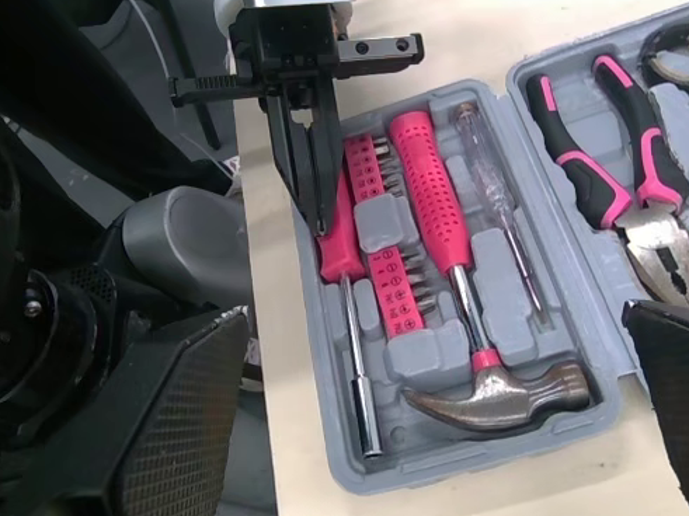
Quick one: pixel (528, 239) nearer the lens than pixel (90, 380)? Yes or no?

Yes

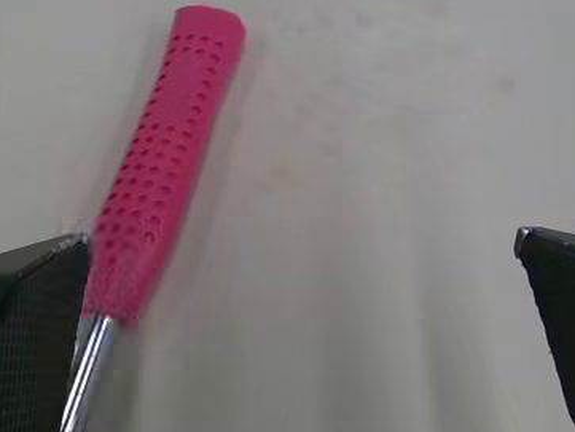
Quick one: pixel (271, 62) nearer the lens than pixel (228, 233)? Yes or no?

No

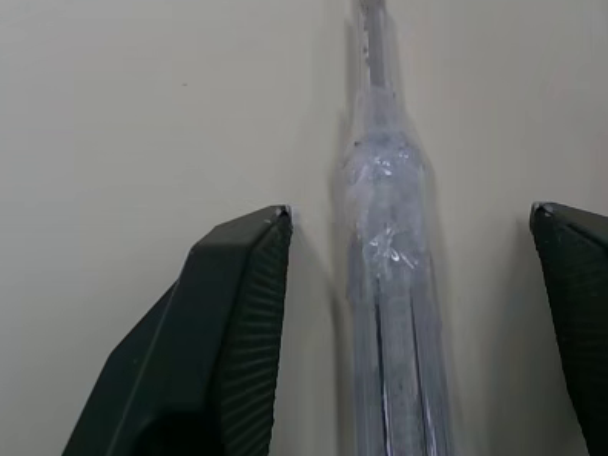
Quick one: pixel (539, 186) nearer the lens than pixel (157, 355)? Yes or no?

No

